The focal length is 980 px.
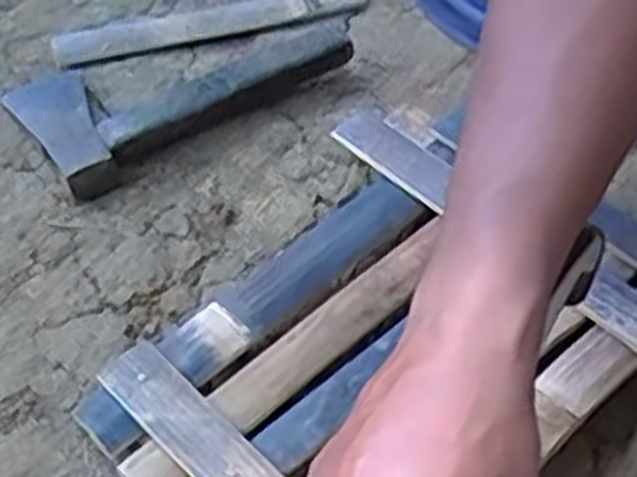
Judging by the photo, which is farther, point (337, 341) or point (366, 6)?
point (366, 6)

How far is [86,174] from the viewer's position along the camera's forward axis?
0.691m

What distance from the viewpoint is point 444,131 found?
0.713 meters

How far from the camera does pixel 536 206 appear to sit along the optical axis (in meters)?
0.387

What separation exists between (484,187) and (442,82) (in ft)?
1.391

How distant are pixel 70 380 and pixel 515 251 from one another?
1.081 ft

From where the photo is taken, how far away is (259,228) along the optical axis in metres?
0.707

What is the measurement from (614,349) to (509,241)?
24.5 centimetres

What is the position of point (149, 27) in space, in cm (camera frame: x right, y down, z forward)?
(-14.4, -18.1, 82.3)

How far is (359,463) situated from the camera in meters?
0.367

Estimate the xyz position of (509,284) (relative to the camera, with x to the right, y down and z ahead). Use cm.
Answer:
(7.1, 1.7, 38.0)

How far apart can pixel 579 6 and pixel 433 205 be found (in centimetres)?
28.4

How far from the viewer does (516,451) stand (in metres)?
0.365

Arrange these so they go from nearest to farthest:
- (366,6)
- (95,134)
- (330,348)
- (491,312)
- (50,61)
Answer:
(491,312), (330,348), (95,134), (50,61), (366,6)

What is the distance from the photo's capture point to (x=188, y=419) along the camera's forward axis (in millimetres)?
556

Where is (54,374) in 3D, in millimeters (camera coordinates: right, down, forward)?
(-165, 86, 605)

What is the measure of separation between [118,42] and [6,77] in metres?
0.099

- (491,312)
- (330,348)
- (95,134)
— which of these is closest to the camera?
(491,312)

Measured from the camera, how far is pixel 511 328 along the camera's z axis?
0.375 metres

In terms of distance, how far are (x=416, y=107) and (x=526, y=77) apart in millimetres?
361

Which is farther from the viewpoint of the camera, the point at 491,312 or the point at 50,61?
the point at 50,61

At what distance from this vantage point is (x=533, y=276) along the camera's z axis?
380 millimetres

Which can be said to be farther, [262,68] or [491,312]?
[262,68]
